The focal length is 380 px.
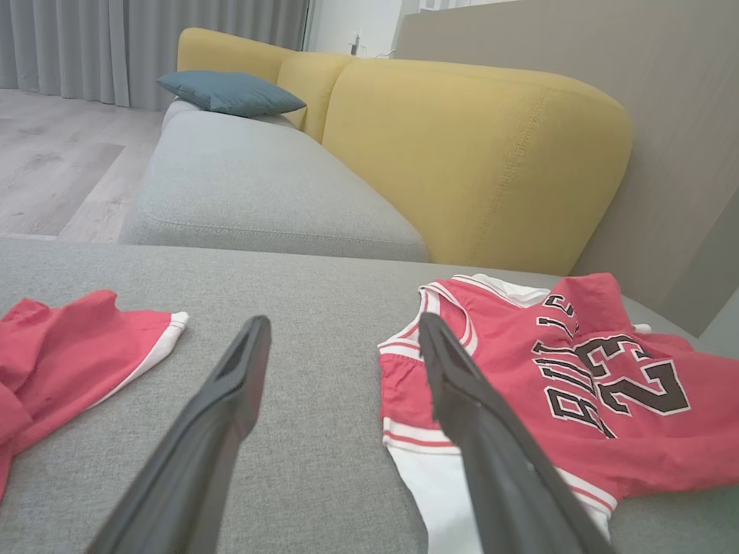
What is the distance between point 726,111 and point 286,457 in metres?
0.874

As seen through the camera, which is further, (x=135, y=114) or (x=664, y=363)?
(x=135, y=114)

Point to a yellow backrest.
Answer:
(480, 155)

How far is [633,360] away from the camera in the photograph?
33.7 centimetres

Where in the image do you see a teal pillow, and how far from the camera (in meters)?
[230,92], 1.498 meters

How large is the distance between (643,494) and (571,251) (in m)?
0.640

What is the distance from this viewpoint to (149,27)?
9.400 ft

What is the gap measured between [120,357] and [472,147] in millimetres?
691

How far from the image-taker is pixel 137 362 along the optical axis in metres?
0.231

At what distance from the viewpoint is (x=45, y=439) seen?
0.179 m

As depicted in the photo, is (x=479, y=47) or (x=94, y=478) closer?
(x=94, y=478)

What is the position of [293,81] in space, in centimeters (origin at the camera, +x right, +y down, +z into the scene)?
(-41.8, -107.9, 208.1)

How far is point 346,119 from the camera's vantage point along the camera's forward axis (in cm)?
136.2

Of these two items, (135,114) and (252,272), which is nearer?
(252,272)

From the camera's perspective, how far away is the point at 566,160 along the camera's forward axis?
0.687 m

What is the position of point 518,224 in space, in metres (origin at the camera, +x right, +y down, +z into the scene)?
(0.276, -0.097, 0.723)

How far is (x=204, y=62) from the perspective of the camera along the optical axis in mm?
2389

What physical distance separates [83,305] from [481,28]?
1.402 m

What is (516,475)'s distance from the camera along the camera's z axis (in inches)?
2.42
